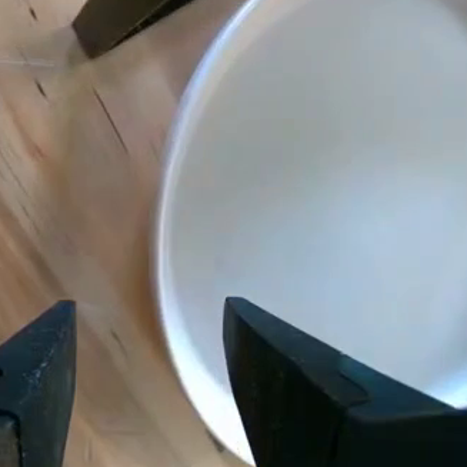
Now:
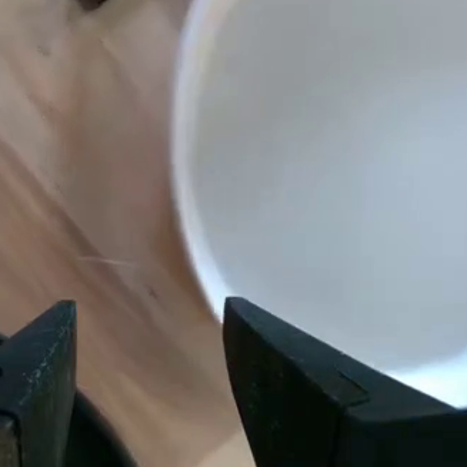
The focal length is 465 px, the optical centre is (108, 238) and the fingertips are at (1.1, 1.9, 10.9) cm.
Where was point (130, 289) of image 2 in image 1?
[94, 332]
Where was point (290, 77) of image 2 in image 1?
[276, 143]
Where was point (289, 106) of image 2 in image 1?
[271, 170]
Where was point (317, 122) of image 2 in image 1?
[294, 187]
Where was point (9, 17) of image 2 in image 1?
[9, 52]
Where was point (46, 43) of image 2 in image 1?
[44, 84]
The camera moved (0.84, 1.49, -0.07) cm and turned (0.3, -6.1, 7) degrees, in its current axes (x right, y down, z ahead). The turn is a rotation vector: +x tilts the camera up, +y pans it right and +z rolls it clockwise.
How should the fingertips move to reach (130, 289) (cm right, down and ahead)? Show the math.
In image 1: (94, 332)
Lens distortion: small
Corrected for the turn = (94, 332) rotated by (-0.3, 6.1, -7) degrees = (155, 333)
Parallax in y = 333 − 289 = 44 px
Pixels from centre = 333 − 238 = 95 px
Depth = (focal length × move down − pixels from centre × move ahead) ÷ parallax = (465 × 1.49 − 95 × (-0.07)) ÷ 44 = (692.85 − (-6.65)) ÷ 44 = 699.5 ÷ 44 = 15.9 cm
Right of the camera = (x − centre x) × depth ÷ focal length = (130 − 108) × 15.9 ÷ 465 = 0.8 cm
Down from the camera = (y − centre y) × depth ÷ focal length = (289 − 238) × 15.9 ÷ 465 = 1.7 cm
Offset = (right, down, depth) − fingertips = (0.8, 1.7, 15.9) − (1.1, 1.9, 10.9) = (-0.3, -0.2, 5.0) cm
Would closing now pinch that exact spot? no
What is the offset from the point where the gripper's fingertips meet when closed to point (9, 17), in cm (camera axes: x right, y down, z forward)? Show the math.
In image 1: (9, 52)
Lens distortion: small
Corrected for the turn = (9, 52) rotated by (-0.3, 6.1, -7) degrees = (39, 69)
Parallax in y = 69 − 17 = 52 px
Pixels from centre = 69 − 238 = -169 px
Depth = (focal length × move down − pixels from centre × move ahead) ÷ parallax = (465 × 1.49 − (-169) × (-0.07)) ÷ 52 = (692.85 − 11.83) ÷ 52 = 681.02 ÷ 52 = 13.1 cm
Right of the camera = (x − centre x) × depth ÷ focal length = (9 − 108) × 13.1 ÷ 465 = -2.8 cm
Down from the camera = (y − centre y) × depth ÷ focal length = (17 − 238) × 13.1 ÷ 465 = -6.2 cm
Offset = (right, down, depth) − fingertips = (-2.8, -6.2, 13.1) − (1.1, 1.9, 10.9) = (-3.9, -8.1, 2.2) cm
Would closing now pinch that exact spot? no
